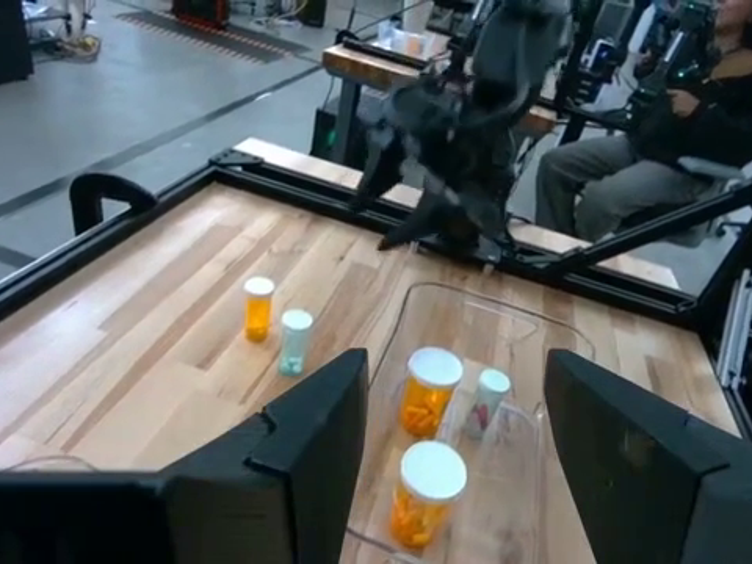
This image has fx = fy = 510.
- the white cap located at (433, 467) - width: 4.3 cm
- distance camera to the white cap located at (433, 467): 34.0 cm
